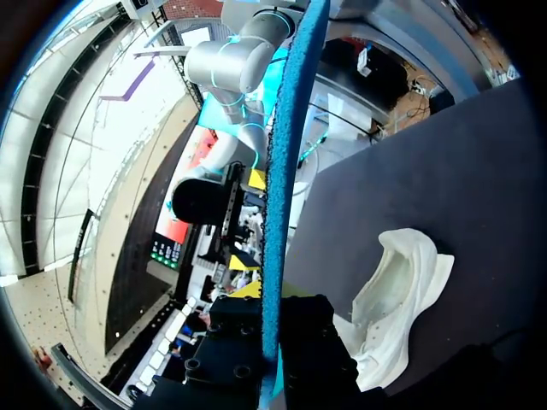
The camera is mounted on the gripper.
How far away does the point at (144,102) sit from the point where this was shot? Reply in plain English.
It's 3.37 meters away.
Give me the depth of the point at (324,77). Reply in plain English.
Somewhere near 1.34 meters.
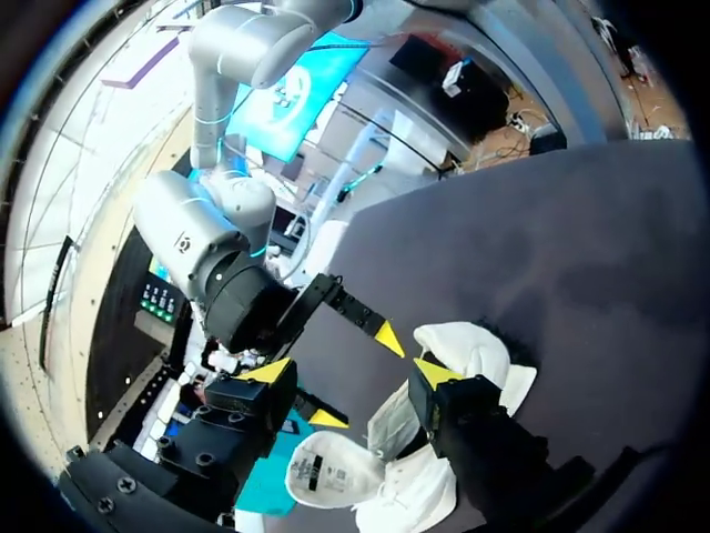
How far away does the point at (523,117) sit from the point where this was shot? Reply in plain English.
It's 1.14 meters away.
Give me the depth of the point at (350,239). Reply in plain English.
Somewhere near 0.90 meters.
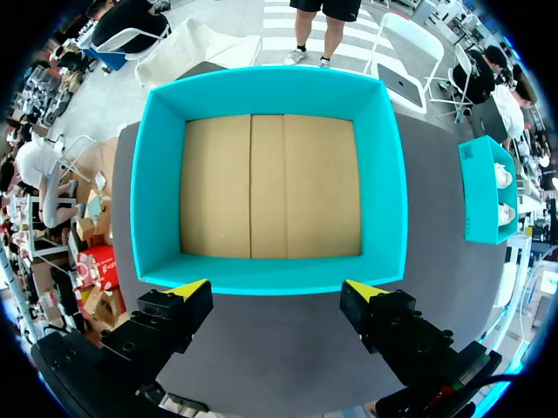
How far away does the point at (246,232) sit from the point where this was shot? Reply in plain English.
It's 0.33 meters away.
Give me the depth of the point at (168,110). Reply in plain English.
Somewhere near 0.26 meters.
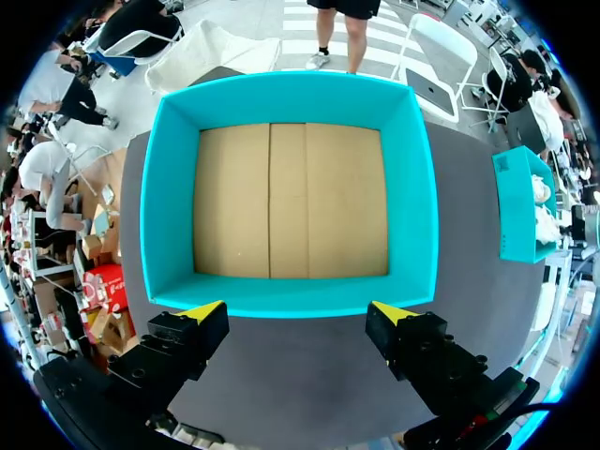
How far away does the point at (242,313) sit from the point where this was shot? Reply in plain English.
It's 0.20 meters away.
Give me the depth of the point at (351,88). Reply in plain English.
Somewhere near 0.22 meters.
